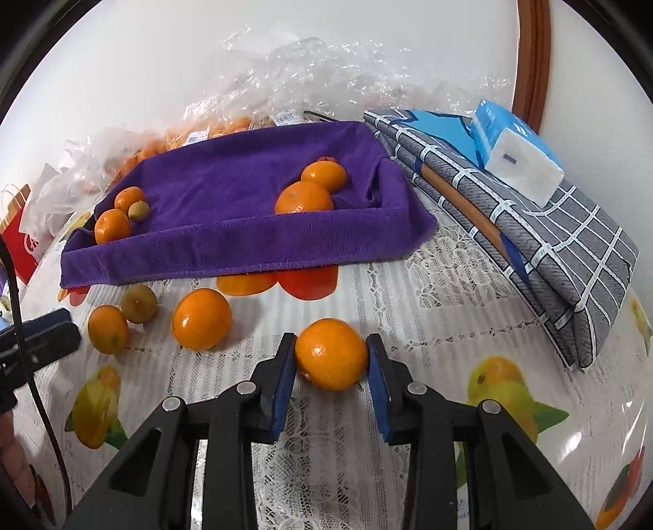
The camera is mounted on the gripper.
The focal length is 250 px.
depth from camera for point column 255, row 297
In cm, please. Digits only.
15.2
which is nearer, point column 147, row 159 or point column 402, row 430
point column 402, row 430
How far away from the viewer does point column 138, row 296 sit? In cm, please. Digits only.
13.0
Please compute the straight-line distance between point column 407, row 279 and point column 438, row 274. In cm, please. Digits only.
2.2
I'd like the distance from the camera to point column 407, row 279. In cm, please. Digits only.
15.6
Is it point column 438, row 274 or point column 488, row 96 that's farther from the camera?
point column 488, row 96
